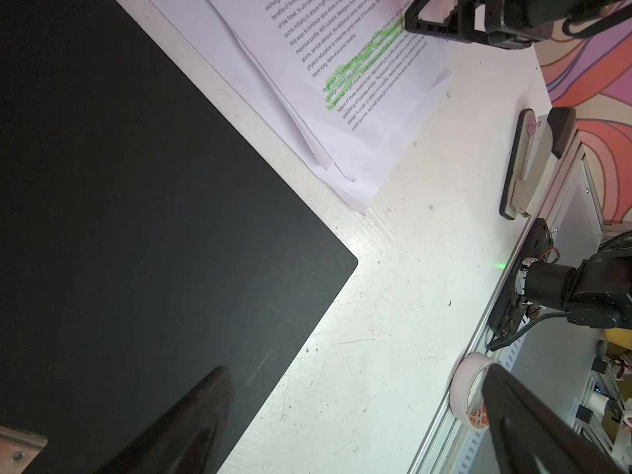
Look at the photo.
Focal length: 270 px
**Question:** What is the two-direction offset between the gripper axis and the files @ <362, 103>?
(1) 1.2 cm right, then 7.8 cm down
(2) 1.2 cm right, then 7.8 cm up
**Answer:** (2)

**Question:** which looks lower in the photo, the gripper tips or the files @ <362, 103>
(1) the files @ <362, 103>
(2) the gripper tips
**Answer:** (2)

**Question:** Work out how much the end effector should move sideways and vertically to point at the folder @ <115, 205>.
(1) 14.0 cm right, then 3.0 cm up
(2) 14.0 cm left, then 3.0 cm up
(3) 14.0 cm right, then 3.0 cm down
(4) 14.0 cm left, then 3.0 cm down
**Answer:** (2)

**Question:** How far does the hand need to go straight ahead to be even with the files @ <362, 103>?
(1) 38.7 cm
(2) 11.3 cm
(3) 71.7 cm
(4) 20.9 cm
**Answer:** (4)

